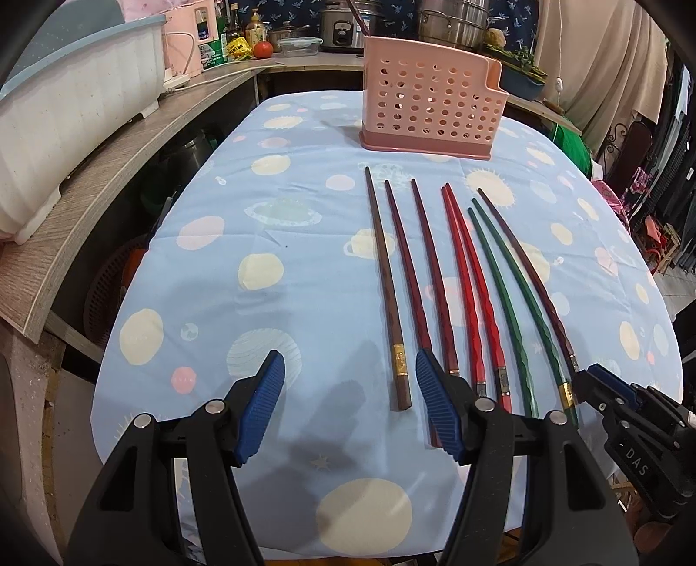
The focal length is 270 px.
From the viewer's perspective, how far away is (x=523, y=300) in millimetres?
185

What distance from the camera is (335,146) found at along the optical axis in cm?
30.6

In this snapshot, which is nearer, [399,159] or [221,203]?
[221,203]

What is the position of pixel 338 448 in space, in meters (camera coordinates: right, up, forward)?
(-0.006, -0.091, 0.127)

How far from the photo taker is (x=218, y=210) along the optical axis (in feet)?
0.765

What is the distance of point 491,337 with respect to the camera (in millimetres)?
164

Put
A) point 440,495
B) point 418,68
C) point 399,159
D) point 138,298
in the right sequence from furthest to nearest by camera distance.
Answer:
point 399,159 → point 418,68 → point 138,298 → point 440,495

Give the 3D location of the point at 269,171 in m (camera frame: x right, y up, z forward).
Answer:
(-0.087, 0.123, 0.270)

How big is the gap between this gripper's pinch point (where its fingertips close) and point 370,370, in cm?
3.3

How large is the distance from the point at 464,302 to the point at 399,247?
68 millimetres

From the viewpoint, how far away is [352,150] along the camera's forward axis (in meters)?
0.300

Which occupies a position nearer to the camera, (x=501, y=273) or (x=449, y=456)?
(x=449, y=456)

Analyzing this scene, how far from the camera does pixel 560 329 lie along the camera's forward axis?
16.5 cm

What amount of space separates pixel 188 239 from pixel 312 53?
887mm

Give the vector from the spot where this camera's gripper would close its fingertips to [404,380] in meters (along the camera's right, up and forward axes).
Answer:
(0.033, -0.023, 0.019)

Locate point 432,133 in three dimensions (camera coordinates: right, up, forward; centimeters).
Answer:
(10.4, 18.4, 28.4)

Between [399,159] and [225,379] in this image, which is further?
[399,159]

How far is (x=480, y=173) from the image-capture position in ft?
0.937

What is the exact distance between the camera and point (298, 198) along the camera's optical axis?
9.58 inches

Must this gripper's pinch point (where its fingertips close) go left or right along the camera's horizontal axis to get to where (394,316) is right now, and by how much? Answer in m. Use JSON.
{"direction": "right", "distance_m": 0.031}

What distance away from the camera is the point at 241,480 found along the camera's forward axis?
4.36 inches

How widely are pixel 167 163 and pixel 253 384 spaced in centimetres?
60.2

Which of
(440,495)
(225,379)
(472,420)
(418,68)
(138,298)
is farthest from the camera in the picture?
(418,68)

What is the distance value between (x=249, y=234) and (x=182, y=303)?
0.265ft

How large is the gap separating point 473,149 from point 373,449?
36.0cm

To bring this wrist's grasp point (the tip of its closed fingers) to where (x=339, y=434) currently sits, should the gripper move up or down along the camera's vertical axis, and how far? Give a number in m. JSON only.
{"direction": "down", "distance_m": 0.050}

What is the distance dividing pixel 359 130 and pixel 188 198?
248 mm
